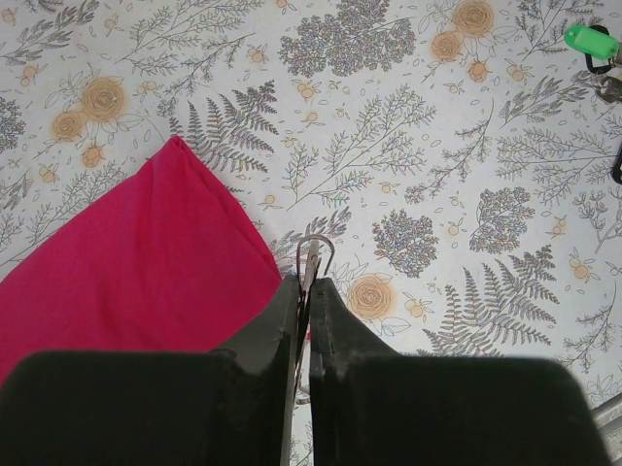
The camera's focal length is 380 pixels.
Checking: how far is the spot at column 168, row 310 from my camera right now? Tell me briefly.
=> I'd say 12.7in.
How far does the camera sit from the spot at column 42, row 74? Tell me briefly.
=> About 14.1in from the camera.
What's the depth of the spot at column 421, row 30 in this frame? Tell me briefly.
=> 14.3in from the camera.
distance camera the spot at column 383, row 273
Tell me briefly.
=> Its depth is about 13.4in.
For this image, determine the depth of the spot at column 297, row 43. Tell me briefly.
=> The depth is 14.2in.
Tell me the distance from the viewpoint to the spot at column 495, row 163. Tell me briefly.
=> The spot at column 495, row 163 sits about 13.8in away.
